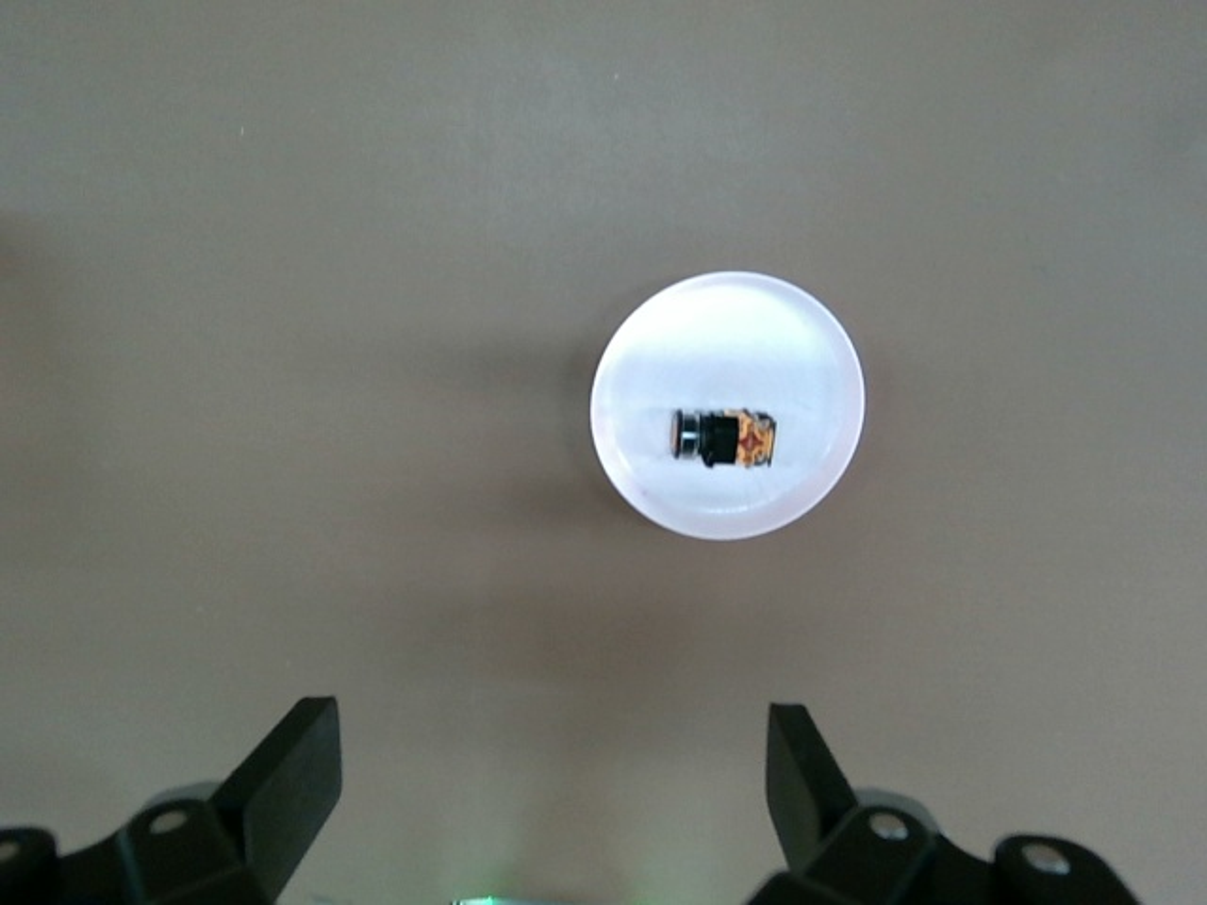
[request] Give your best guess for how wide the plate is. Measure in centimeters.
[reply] Around 18.4 centimeters, I'd say.
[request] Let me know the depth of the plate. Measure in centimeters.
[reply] Its depth is about 50.3 centimeters.
